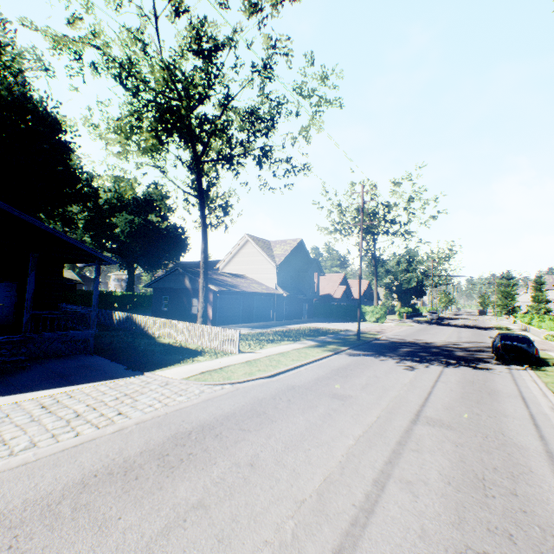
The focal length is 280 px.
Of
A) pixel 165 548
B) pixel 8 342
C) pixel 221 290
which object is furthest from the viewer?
pixel 221 290

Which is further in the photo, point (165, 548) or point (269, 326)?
point (269, 326)

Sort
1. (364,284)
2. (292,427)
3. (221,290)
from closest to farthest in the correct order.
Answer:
(292,427) < (221,290) < (364,284)

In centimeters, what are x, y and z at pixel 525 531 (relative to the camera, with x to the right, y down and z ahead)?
(360, 367, 400)

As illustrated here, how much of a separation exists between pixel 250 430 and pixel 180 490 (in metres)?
2.28

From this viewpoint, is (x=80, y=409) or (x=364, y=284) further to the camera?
(x=364, y=284)

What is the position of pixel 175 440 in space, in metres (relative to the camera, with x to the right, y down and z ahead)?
(-2.19, 3.51, 5.96)

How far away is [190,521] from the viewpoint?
153 inches

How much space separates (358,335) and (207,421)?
52.7ft

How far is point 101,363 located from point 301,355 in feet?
30.4

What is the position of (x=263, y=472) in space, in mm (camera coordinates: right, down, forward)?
(-245, 3562, 5055)

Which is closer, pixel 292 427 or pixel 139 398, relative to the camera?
pixel 292 427

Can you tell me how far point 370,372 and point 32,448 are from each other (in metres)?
11.4

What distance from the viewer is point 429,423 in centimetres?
745

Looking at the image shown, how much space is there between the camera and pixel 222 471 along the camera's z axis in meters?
5.02

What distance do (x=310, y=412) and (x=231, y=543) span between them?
14.6ft

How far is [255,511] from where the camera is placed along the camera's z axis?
13.6 ft

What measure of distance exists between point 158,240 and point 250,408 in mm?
54501

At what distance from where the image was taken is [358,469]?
207 inches

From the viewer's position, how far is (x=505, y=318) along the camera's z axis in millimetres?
69562

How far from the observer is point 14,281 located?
48.8 ft

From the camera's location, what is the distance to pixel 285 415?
746cm

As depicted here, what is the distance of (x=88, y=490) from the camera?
14.4 feet
